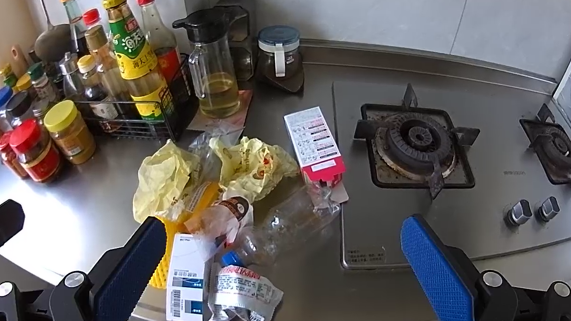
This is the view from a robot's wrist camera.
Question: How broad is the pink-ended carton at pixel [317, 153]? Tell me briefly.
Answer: Roughly 58 mm.

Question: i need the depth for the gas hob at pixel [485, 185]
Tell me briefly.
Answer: 409 mm from the camera.

